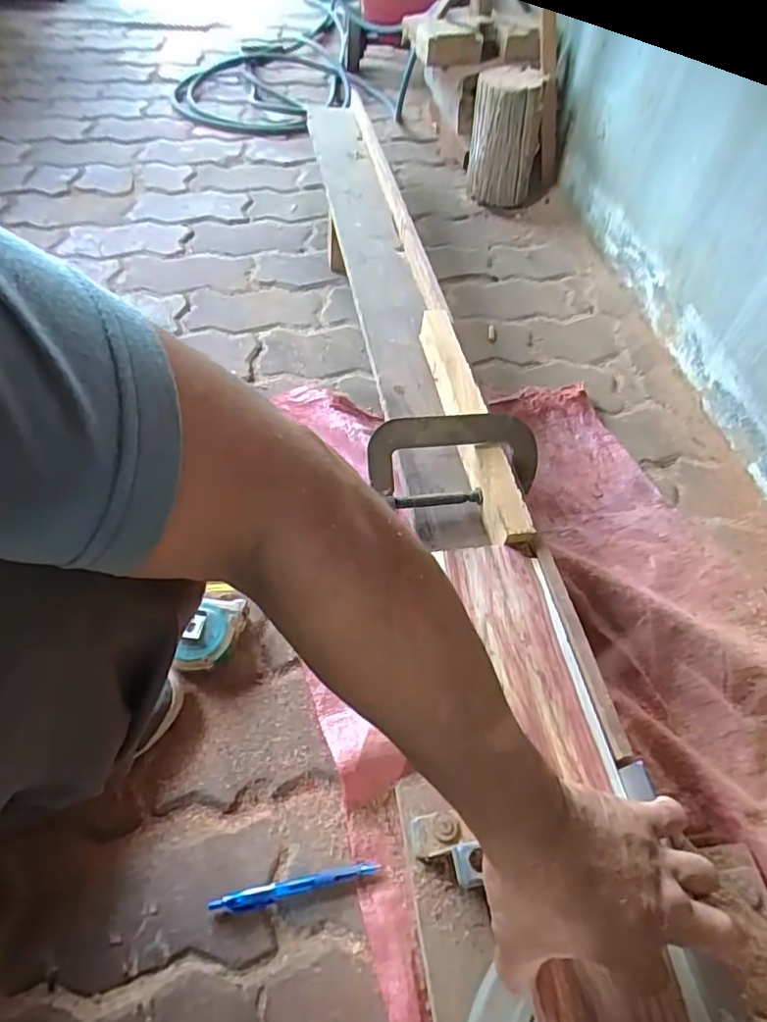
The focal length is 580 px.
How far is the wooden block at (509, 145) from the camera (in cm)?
117.2
